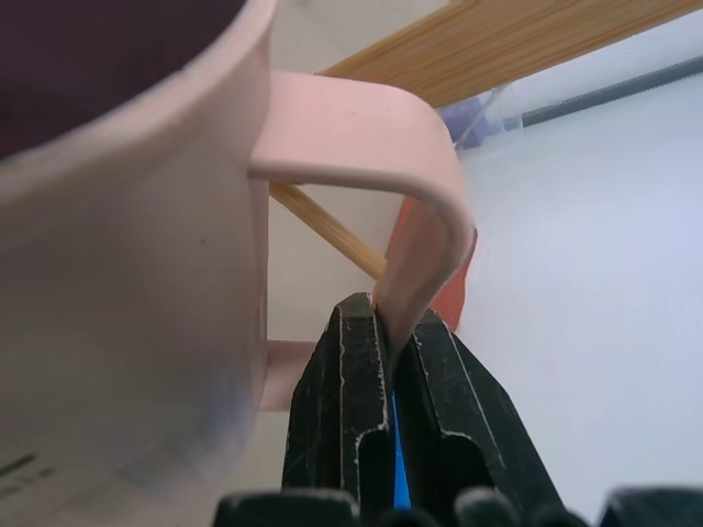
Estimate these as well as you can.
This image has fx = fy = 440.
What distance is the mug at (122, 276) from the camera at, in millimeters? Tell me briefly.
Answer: Approximately 53 mm.
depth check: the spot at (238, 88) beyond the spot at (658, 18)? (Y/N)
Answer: N
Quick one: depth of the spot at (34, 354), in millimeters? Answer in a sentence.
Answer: The camera is 55 mm from the spot at (34, 354).
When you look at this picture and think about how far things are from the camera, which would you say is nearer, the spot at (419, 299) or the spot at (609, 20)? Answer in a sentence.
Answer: The spot at (419, 299) is nearer the lens.
